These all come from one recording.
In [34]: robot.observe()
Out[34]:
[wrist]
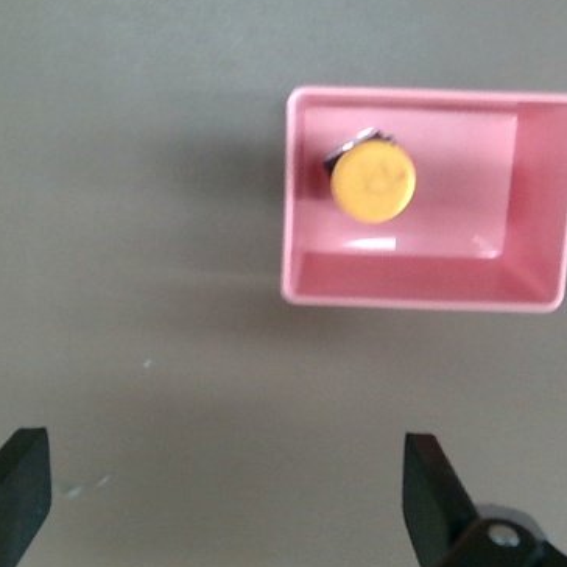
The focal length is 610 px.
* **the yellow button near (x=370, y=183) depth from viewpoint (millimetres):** 286
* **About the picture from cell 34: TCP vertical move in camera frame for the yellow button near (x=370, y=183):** up
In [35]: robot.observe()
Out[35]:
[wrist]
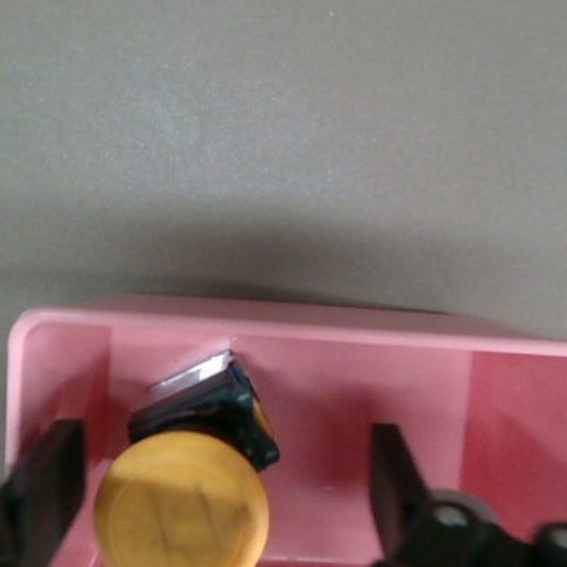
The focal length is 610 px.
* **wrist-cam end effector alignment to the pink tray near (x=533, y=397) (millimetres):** 89 right, then 7 up
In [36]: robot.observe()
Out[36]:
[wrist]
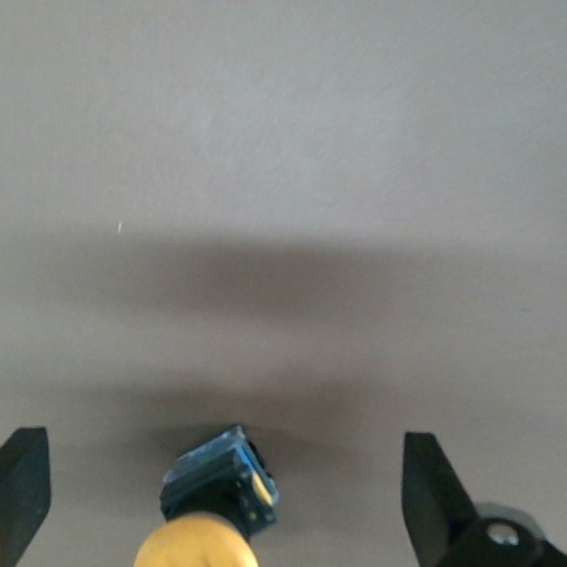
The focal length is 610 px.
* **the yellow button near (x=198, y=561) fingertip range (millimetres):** 42
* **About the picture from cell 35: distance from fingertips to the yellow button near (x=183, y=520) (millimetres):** 36
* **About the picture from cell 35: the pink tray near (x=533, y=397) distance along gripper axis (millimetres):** 15
